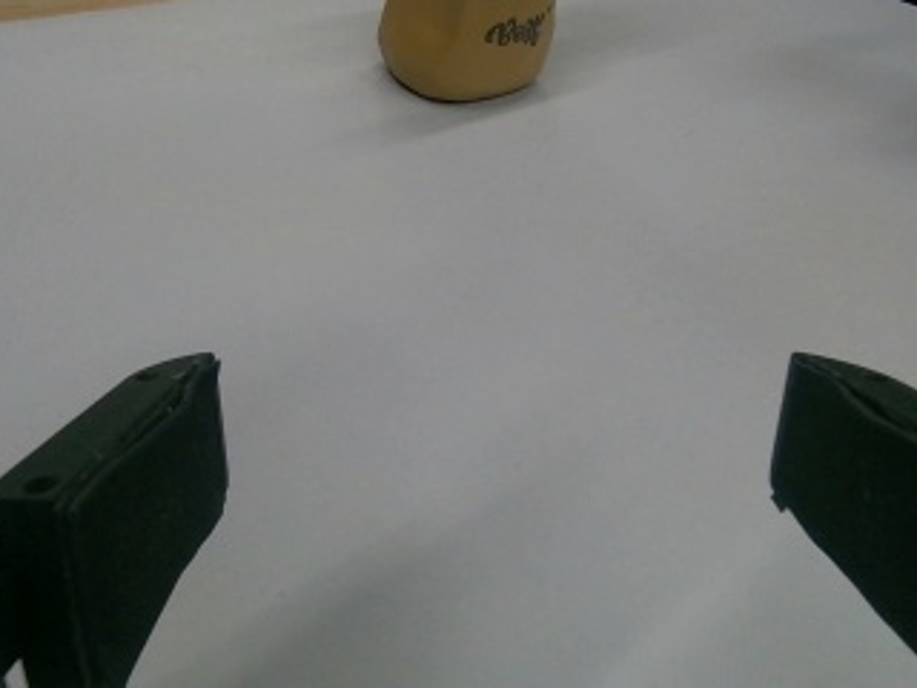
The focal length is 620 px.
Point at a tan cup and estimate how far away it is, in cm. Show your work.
Pixel: (465, 47)
Edges: (382, 50), (545, 50)
Apparent size = 545 - 382 = 163 px
Physical size ~ 7.8 cm
Distance from the camera = focal length * physical size / apparent size = 620 * 7.8 / 163 = 29.7 cm
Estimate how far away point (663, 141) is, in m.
0.293
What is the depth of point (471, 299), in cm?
20.4
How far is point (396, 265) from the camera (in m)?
0.212
